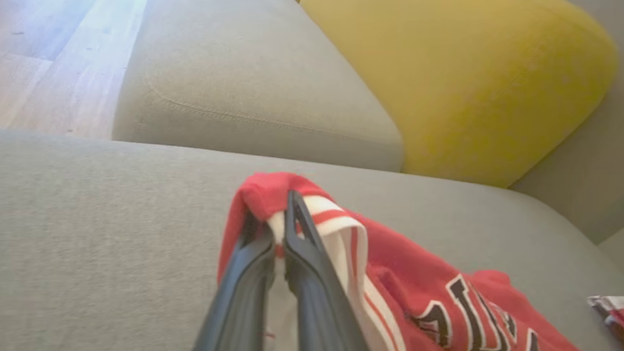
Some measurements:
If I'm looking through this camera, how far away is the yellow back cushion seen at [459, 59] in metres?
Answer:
0.657 m
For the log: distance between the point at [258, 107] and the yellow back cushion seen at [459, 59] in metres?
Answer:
0.437 m
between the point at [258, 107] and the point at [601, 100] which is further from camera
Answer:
the point at [601, 100]
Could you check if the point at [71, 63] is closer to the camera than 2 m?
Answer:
yes
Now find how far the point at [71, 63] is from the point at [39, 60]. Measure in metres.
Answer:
0.091 m
